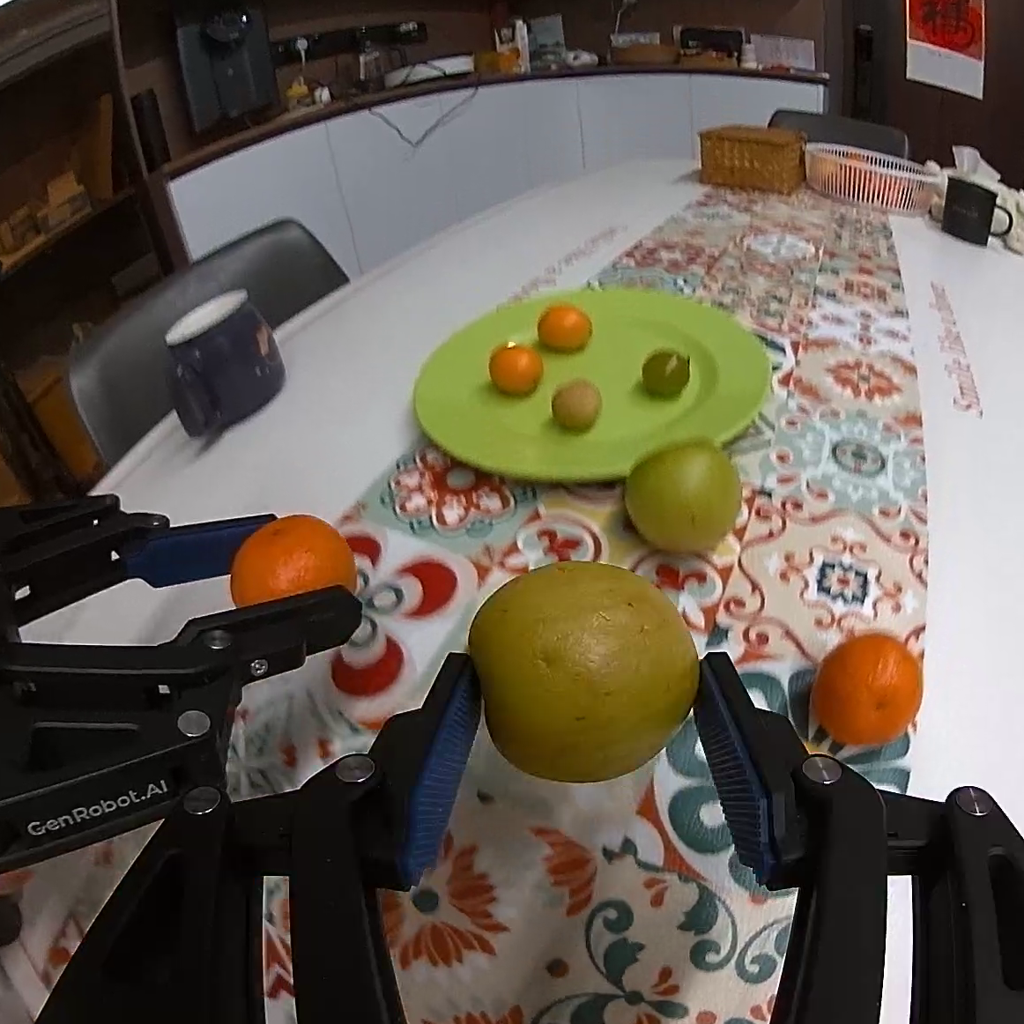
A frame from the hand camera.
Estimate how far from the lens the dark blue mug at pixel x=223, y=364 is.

32.5 centimetres

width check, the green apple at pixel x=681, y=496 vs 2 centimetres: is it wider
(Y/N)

Y

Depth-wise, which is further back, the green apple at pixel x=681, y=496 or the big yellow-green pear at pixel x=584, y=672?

The green apple

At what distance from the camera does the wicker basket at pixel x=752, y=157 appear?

70.2 centimetres

